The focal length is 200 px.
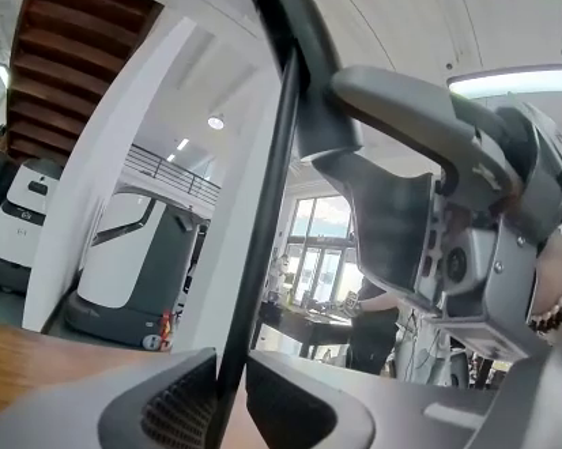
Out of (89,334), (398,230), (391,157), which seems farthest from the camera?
(391,157)

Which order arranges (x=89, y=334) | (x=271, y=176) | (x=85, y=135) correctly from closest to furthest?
(x=271, y=176)
(x=85, y=135)
(x=89, y=334)

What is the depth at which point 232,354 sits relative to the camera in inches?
3.52

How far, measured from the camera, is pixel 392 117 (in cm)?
10.1

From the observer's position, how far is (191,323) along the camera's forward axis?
0.964 metres

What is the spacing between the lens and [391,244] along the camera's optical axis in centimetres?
14.0

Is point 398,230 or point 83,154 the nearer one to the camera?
point 398,230

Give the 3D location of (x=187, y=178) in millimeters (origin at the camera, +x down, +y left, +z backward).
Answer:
(-1585, 3035, -6299)

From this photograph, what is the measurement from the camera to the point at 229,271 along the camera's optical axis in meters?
1.055

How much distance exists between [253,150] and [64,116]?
7.395ft

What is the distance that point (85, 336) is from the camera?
0.807 metres

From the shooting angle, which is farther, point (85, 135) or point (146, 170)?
point (146, 170)

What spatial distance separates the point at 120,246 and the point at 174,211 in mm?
431

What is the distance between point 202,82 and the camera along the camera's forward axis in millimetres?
4770

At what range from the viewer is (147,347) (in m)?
1.028

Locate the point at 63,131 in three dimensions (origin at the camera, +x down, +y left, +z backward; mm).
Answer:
(-1165, 2309, -1422)

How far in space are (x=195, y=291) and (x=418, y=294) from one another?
113.9 cm

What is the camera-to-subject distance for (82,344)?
0.282 m

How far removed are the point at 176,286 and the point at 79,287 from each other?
677 mm

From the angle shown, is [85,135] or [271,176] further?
[85,135]

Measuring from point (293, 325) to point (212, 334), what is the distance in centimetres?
51.8

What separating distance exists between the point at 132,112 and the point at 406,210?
216.1cm

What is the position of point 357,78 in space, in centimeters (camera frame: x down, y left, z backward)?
(-7.7, -4.3, -10.0)
